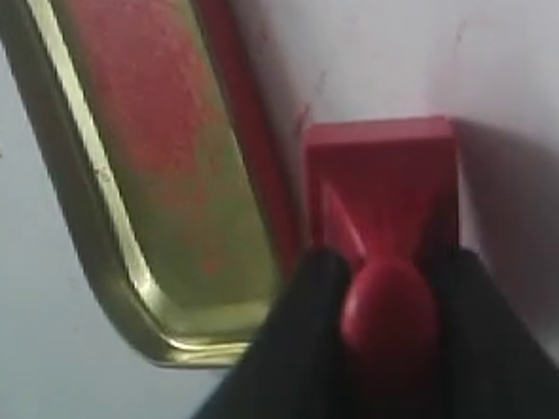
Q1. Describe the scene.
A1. A red object with a flat rectangular end and a rounded knob sits between dark, blurry gripper fingers. To its left is a shiny gold metal tray or lid with red residue inside. Both are over a pale surface marked with faint red smudges.

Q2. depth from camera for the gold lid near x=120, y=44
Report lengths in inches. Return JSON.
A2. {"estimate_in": 8.3}

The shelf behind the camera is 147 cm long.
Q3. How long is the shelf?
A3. 147 cm

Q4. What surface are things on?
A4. They are on a plain whitish surface with some reddish smudges.

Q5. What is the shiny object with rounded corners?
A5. A gold-coloured metal tray or lid

